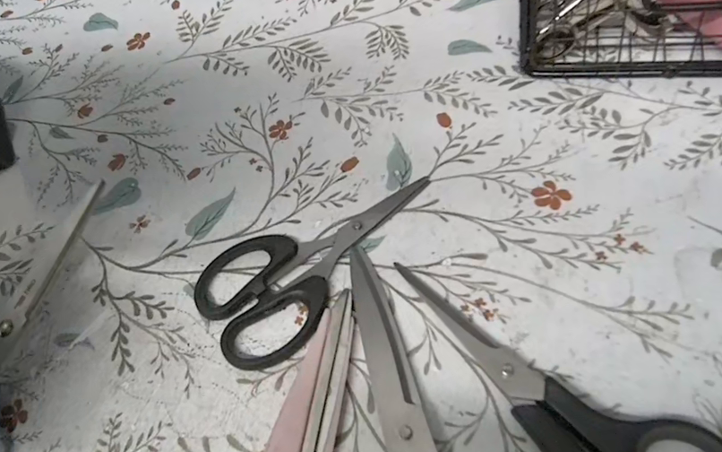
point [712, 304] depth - 23.5 cm
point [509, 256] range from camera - 26.1 cm
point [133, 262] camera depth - 29.5 cm
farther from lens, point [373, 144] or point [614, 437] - point [373, 144]
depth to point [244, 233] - 29.3 cm
